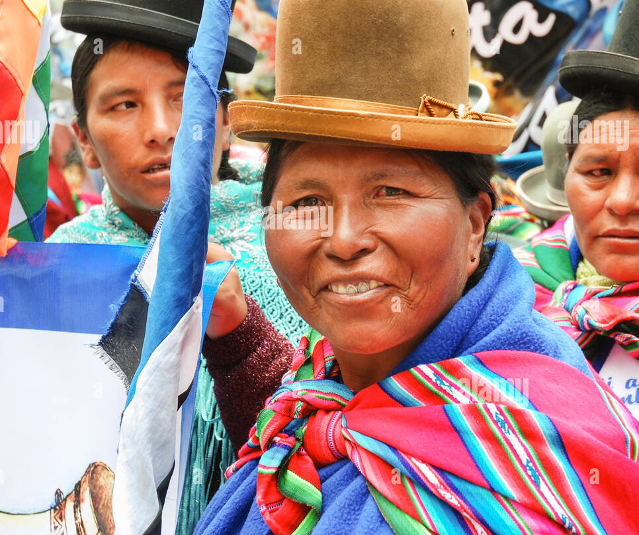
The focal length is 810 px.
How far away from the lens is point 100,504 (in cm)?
173

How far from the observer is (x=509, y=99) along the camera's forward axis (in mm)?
5662

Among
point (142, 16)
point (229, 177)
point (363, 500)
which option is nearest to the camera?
point (363, 500)

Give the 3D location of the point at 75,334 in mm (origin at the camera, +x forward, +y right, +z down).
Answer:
(1878, -570, 158)

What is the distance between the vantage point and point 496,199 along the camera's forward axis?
178 cm

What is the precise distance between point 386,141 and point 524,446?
60cm

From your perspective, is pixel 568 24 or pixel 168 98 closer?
pixel 168 98

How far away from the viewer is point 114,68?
248 cm

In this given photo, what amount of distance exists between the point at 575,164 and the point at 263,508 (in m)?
1.57

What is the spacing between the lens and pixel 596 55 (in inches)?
100

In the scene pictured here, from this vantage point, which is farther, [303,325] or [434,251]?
[303,325]

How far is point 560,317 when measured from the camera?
2557 millimetres

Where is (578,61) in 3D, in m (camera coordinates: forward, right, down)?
(2.58, 0.82, -0.66)

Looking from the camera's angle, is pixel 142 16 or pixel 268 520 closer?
pixel 268 520

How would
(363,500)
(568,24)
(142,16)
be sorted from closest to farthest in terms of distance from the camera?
1. (363,500)
2. (142,16)
3. (568,24)

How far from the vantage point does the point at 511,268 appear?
1.76 meters

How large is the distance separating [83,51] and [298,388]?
57.6 inches

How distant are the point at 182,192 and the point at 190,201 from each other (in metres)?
0.02

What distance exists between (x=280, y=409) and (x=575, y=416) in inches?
23.5

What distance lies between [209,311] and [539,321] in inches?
27.3

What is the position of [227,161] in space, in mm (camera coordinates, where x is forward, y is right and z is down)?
(2978, -342, -393)

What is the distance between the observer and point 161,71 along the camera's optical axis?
245 centimetres

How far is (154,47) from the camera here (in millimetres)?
2465
